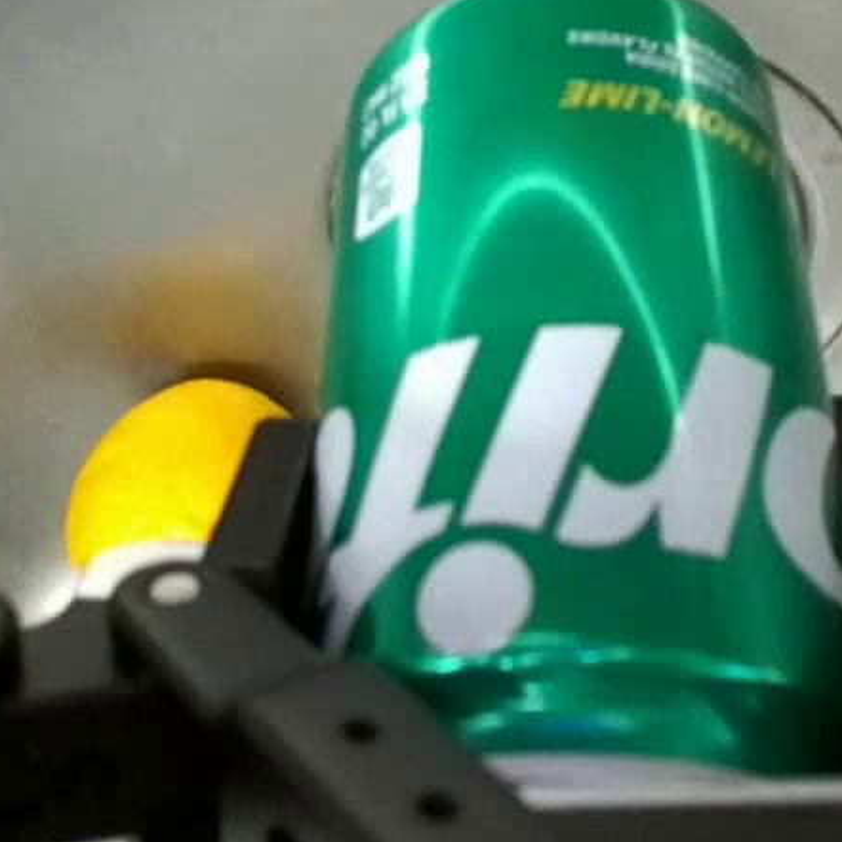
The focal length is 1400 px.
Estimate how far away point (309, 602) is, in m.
0.130
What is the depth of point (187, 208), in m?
0.293
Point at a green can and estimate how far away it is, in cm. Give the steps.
Position in the image: (570, 227)
Edge pixels: (323, 388), (826, 370)
Apparent span = sqrt((826 - 323)^2 + (388 - 370)^2) = 503 px
Actual span: about 4.9 cm
Depth = focal length * actual span / apparent span = 1400 * 4.9 / 503 = 13.6 cm
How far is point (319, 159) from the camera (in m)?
0.276
